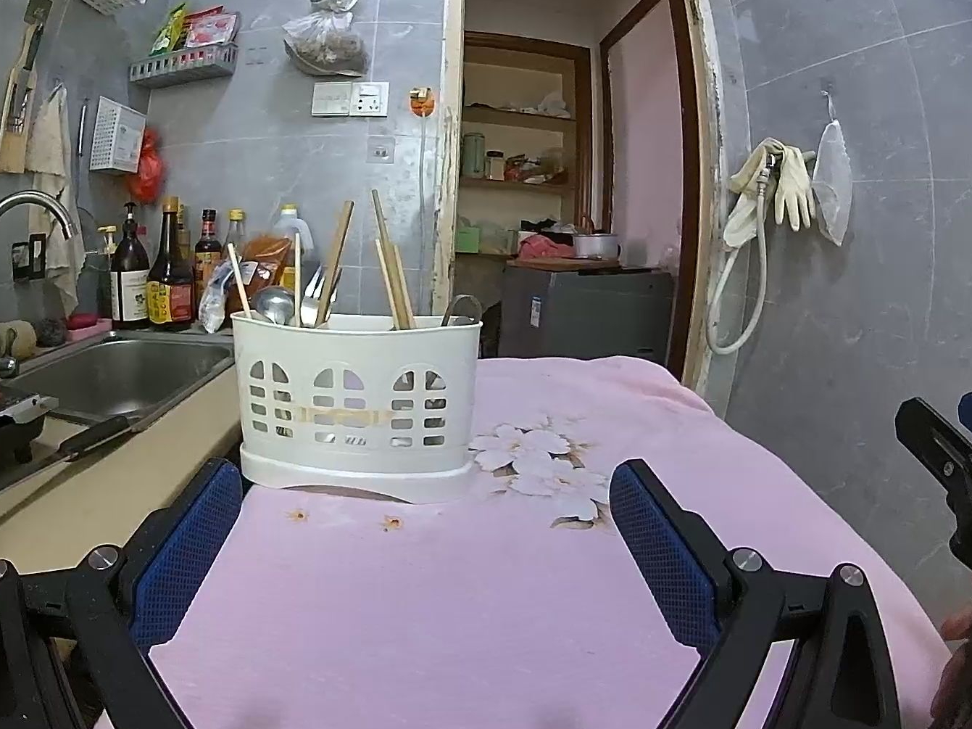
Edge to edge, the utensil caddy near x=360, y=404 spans 17.3 centimeters.
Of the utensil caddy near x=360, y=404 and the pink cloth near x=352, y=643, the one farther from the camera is the utensil caddy.
